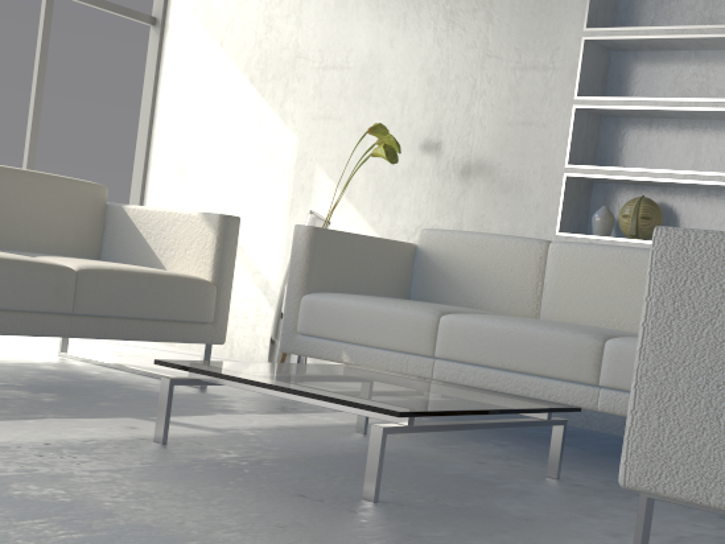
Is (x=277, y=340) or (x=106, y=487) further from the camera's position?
(x=277, y=340)

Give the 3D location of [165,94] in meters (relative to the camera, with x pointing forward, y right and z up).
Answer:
(6.84, -1.13, 1.02)

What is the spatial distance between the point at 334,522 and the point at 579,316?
6.70ft

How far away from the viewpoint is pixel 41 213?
4088 mm

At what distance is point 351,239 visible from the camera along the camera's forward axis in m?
4.13

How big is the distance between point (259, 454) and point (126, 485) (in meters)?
0.57

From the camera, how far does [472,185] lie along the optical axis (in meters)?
4.57

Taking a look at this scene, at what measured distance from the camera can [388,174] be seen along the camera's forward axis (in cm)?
483

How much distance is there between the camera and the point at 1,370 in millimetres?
3770

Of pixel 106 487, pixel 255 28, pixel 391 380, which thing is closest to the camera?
pixel 106 487

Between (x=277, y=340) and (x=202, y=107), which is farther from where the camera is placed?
(x=202, y=107)

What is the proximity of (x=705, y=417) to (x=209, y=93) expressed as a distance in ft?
13.3

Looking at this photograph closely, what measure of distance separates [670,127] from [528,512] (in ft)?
7.49

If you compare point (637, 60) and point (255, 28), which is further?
point (255, 28)

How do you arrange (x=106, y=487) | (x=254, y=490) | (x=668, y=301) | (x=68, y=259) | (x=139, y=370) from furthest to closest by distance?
1. (x=139, y=370)
2. (x=68, y=259)
3. (x=254, y=490)
4. (x=106, y=487)
5. (x=668, y=301)

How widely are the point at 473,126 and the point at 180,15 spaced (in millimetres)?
1827

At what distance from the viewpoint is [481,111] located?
15.0 ft

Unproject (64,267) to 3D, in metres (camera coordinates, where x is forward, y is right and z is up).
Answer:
(3.46, -0.87, 0.01)

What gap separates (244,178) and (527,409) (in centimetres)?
288

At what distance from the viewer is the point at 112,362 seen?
445 cm

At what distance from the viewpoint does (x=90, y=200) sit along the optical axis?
4246 millimetres

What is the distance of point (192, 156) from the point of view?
557cm

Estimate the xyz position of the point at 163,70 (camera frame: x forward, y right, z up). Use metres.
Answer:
(6.87, -1.15, 1.16)
